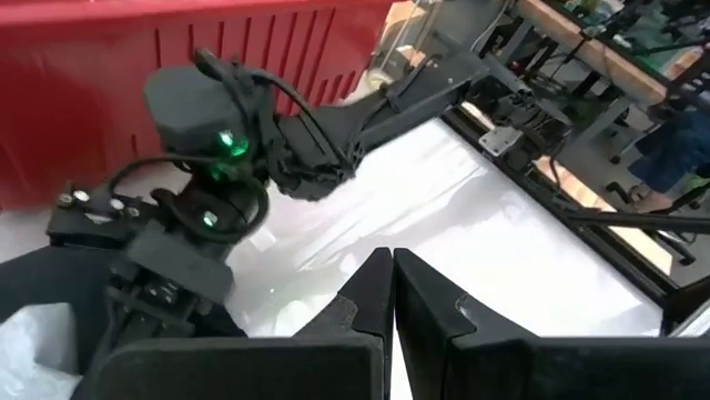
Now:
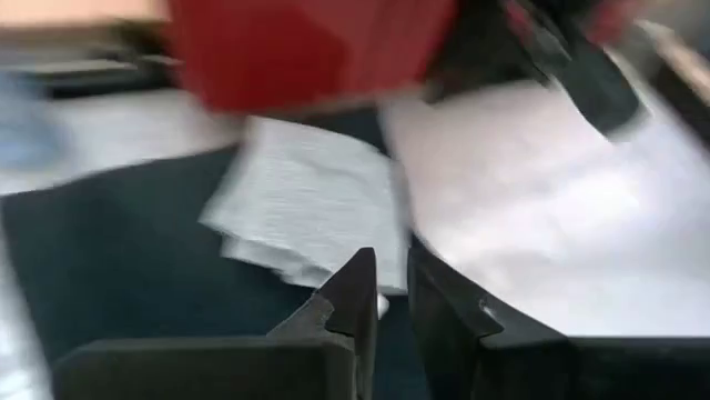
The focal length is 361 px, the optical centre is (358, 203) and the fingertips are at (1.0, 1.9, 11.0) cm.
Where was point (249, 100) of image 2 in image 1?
[48, 186]
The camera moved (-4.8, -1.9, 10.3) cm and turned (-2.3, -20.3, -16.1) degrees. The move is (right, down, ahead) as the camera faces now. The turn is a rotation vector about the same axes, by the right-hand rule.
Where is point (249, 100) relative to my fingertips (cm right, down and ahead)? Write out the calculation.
Match in image 1: (48, 186)
Lens distortion: too large to triangulate
Depth ≈ 32.0 cm
Right of the camera = (x - centre x) · depth / focal length = (249 - 358) · 32.0 / 361 = -9.7 cm
Down from the camera = (y - centre y) · depth / focal length = (100 - 203) · 32.0 / 361 = -9.1 cm
From the fingertips = (right, down, depth) - fingertips = (-9.7, -9.1, 32.0) - (1.0, 1.9, 11.0) = (-10.7, -11.0, 21.0) cm
Would closing now pinch that exact spot? no
